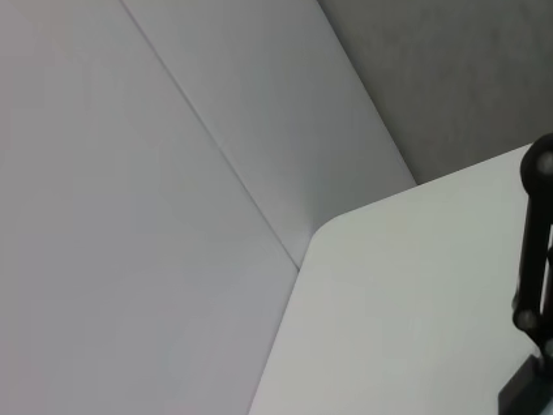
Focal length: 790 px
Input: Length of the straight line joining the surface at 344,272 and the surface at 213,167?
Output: 0.14 metres
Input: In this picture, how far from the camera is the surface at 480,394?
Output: 0.46 metres
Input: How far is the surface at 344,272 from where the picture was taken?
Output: 0.66 metres
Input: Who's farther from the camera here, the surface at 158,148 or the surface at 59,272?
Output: the surface at 158,148
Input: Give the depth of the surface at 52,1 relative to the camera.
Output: 0.53 metres
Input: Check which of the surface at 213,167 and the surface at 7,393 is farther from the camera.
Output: the surface at 213,167
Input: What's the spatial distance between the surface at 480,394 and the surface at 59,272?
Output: 0.25 metres
